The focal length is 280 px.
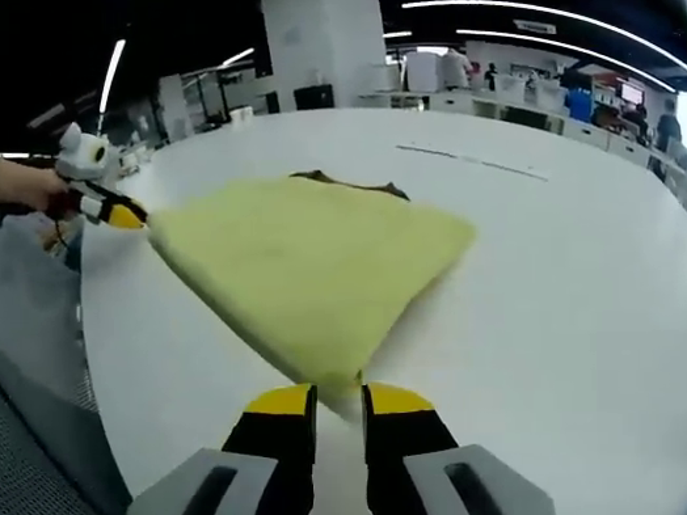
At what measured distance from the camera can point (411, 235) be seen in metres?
0.231

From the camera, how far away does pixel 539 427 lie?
0.308 ft

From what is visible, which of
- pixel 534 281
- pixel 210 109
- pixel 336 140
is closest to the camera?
pixel 534 281

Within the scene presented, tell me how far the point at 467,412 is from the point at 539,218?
24.2 cm

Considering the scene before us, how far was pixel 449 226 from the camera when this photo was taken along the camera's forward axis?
0.788 ft

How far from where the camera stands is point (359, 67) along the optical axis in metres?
2.598

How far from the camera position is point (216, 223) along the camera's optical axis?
29.5 centimetres

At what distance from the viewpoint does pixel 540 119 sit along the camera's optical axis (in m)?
2.152

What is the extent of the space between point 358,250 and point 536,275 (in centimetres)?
14.9

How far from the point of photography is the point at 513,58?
13.236ft

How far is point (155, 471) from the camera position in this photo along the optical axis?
3.55 inches

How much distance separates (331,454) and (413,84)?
2671mm

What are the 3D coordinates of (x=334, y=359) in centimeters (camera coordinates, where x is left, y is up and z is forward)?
(0.4, -5.5, 14.2)

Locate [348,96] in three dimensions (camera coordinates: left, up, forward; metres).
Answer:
(-0.054, 1.737, 2.631)

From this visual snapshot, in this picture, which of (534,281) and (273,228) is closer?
(534,281)

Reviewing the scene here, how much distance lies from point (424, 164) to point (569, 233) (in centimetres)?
25.0

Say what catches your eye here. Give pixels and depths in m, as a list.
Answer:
- garment (306, 265): 0.214 m

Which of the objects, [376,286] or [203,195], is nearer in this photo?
[376,286]
